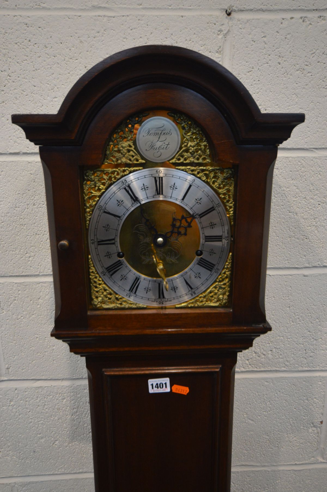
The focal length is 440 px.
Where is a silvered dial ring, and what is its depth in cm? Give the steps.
Location: (151, 223)
Edges: (89, 244), (229, 229)
Size in the image = √((229 - 89)² + (244 - 229)²) = 141 px
Actual size ≈ 23.3 cm
Distance from the camera = focal length · actual size / size in the image = 440 · 23.3 / 141 = 72.7 cm
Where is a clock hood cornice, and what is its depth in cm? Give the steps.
Location: (161, 72)
Edges: (12, 117), (301, 113)
Size in the image = √((301 - 12)² + (117 - 113)²) = 289 px
Actual size ≈ 43.5 cm
Distance from the camera = focal length · actual size / size in the image = 440 · 43.5 / 289 = 66.2 cm
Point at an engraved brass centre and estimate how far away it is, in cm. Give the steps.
Location: (156, 227)
Edges: (120, 242), (199, 233)
Size in the image = √((199 - 120)² + (242 - 233)²) = 80 px
Actual size ≈ 13.3 cm
Distance from the camera = focal length · actual size / size in the image = 440 · 13.3 / 80 = 73.2 cm
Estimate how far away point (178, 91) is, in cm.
67.5
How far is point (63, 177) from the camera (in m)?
0.69
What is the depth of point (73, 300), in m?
0.73
